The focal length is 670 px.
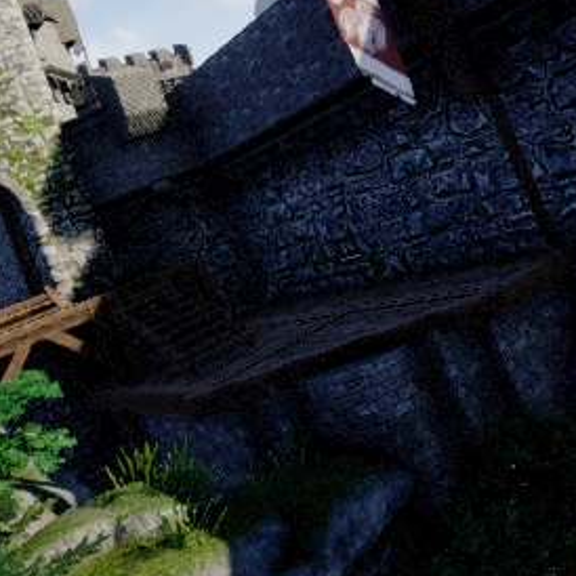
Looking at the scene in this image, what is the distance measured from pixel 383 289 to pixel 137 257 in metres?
7.59

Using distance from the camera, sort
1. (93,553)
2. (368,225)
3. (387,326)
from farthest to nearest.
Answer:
1. (368,225)
2. (387,326)
3. (93,553)

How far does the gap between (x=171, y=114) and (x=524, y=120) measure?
34.0ft

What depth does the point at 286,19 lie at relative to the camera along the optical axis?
48.5 ft

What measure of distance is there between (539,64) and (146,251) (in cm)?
1175

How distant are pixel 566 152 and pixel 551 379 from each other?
153 inches

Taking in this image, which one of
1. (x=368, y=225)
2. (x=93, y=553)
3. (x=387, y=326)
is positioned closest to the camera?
(x=93, y=553)

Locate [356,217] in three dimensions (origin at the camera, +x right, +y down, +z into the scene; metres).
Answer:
(1.60, -1.81, 16.31)

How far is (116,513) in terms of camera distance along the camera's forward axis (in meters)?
8.70

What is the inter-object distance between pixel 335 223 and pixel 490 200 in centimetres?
449

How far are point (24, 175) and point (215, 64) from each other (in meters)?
6.02

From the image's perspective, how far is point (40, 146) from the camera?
17.8 meters

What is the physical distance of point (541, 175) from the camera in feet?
40.9

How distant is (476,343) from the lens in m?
11.7

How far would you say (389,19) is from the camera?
12790 millimetres

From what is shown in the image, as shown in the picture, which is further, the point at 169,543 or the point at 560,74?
the point at 560,74

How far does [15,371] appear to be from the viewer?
47.1 ft

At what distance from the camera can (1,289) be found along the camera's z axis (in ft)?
73.3

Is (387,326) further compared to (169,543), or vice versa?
(387,326)

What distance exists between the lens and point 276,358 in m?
12.4

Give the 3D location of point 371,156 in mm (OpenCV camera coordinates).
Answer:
(1855, -3079, 15206)

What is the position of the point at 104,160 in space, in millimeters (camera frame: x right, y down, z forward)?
(-5260, -3694, 18451)

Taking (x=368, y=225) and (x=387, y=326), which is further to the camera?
(x=368, y=225)
